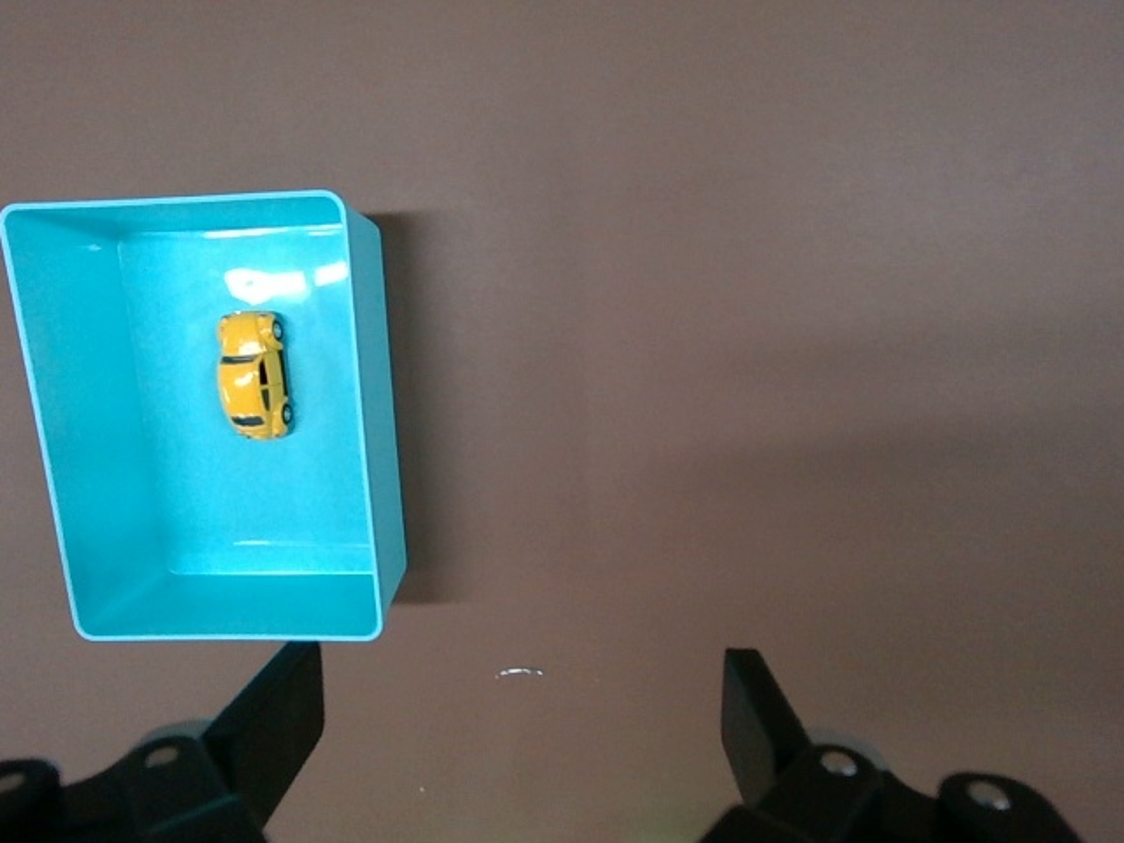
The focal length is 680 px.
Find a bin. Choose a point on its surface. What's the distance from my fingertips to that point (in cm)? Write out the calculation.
Where the fingertips would meet: at (524, 686), depth ≈ 16.4 cm
Bin: at (380, 422), depth ≈ 52.9 cm
Forward = object depth - fingertip depth = 52.9 - 16.4 = 36.5 cm
Right of the fingertips ≈ -13.5 cm
Down from the fingertips ≈ -6.7 cm
Distance = √(forward² + right² + down²) = √(36.5² + (-13.5)² + (-6.7)²) = 39.5 cm
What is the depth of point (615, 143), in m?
0.524
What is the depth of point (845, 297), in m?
0.539
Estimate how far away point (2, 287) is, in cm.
56.6
